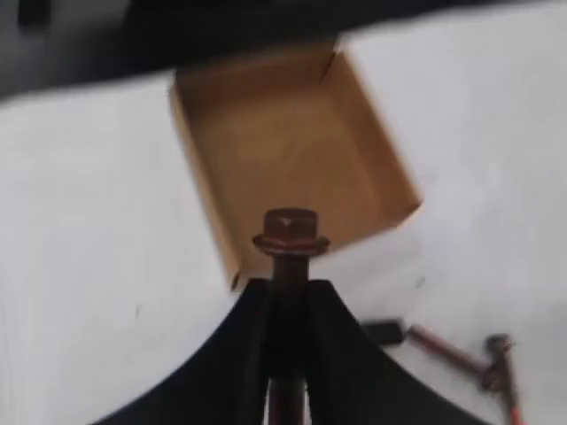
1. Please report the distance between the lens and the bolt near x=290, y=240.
0.112 m.
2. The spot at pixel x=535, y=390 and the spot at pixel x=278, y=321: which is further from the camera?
The spot at pixel x=535, y=390.
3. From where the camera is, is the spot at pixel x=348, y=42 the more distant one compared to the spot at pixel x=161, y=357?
Yes.
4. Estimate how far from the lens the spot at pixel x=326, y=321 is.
0.091 m.
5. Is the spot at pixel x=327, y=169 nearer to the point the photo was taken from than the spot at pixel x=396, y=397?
No.
